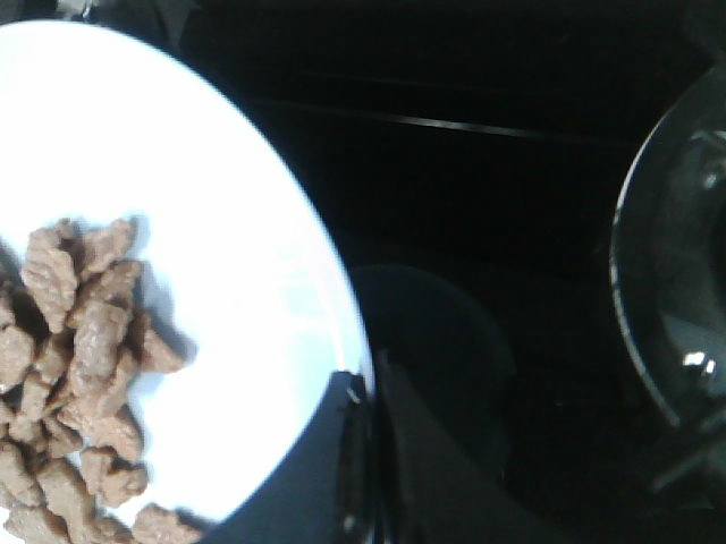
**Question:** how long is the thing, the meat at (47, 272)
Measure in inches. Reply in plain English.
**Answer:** Maybe 1.2 inches.

